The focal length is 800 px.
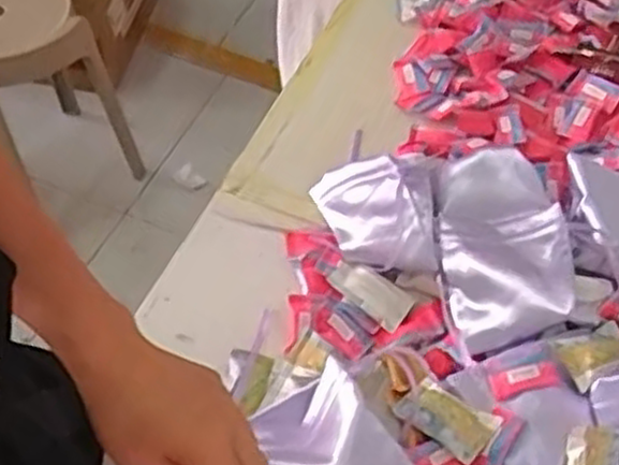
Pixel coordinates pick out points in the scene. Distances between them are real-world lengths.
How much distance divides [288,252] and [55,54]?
1268 mm

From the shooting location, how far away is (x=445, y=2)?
1007mm

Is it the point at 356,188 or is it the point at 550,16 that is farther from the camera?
the point at 550,16

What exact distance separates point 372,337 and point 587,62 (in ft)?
1.42

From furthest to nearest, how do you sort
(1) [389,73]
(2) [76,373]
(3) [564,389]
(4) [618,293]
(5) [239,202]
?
(1) [389,73] → (5) [239,202] → (4) [618,293] → (3) [564,389] → (2) [76,373]

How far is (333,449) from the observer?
60.4 cm

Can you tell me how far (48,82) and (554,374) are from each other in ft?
5.42

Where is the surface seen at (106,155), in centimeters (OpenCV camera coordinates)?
(-47.2, -18.1, 192.0)

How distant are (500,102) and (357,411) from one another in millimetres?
427

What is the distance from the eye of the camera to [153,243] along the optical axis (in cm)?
181.4

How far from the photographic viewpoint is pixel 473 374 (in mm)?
678

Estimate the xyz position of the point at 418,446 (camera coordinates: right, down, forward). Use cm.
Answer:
(9.0, 17.6, 65.5)

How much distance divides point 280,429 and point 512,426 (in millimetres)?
189

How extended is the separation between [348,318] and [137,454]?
0.30 metres

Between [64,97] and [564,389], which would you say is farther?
[64,97]

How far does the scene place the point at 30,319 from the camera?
1.505 feet

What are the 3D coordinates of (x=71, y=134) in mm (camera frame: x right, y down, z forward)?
(-575, -237, 1997)

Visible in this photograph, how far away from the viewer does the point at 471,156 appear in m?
0.81

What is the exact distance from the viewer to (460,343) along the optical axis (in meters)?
0.69

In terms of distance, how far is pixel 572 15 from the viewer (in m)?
0.97

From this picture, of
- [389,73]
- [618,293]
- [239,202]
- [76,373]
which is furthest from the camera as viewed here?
[389,73]

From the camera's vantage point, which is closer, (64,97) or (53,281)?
(53,281)

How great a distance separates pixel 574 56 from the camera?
0.92 metres
